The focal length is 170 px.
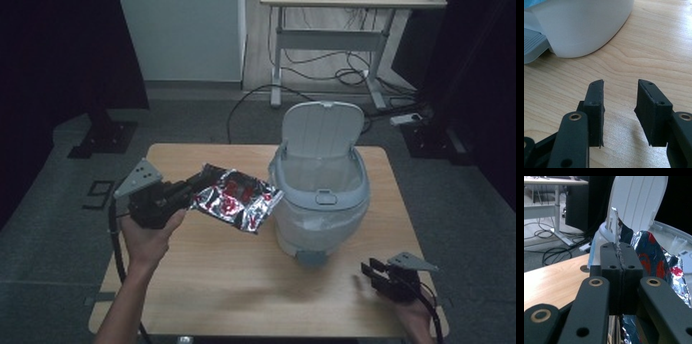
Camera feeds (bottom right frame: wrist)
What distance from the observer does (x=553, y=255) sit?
69.77 inches

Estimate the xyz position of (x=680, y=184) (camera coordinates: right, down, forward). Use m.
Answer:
(0.476, -0.503, 1.121)

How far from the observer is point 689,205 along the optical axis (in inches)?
43.86

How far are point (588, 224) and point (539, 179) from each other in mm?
731

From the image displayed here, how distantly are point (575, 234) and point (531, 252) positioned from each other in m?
0.672

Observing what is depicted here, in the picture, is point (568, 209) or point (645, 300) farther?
point (568, 209)

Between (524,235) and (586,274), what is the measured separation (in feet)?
5.721

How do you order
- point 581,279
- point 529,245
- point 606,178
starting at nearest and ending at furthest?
point 581,279 → point 606,178 → point 529,245

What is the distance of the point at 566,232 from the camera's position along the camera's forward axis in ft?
7.482

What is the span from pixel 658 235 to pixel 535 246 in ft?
5.686

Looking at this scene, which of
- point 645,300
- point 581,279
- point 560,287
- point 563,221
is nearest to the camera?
point 645,300

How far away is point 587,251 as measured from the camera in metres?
1.940

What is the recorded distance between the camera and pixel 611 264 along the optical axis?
89 millimetres

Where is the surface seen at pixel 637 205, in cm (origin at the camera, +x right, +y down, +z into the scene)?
(6.0, -11.3, 34.9)

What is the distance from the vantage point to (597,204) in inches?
73.83

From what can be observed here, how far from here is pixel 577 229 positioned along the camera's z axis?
240.3cm

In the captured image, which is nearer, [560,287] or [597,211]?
[560,287]

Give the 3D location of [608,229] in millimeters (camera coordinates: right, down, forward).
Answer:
(1, -56, 314)

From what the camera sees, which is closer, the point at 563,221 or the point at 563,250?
the point at 563,250

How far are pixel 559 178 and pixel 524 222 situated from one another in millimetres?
1074

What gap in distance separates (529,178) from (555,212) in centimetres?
65.7

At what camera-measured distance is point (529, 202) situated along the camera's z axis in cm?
305.4

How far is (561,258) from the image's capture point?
69.38 inches
